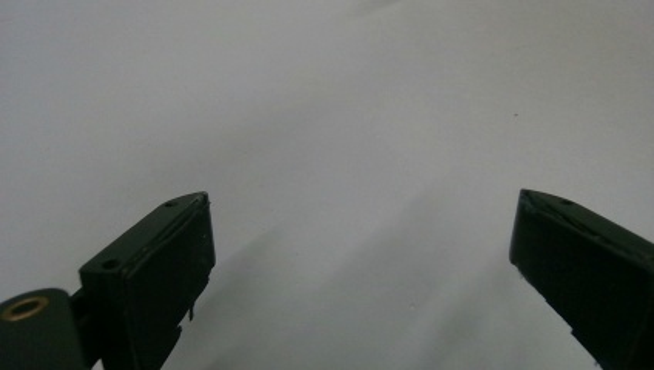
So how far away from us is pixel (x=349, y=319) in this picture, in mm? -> approx. 112 millimeters
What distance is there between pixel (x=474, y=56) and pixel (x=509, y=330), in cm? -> approx. 14.7 centimeters
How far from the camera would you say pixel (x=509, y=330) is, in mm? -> approx. 113 millimeters
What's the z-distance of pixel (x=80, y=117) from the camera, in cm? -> approx. 14.9 centimeters
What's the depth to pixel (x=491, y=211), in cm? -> approx. 13.7 centimeters
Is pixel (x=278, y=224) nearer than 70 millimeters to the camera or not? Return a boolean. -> false
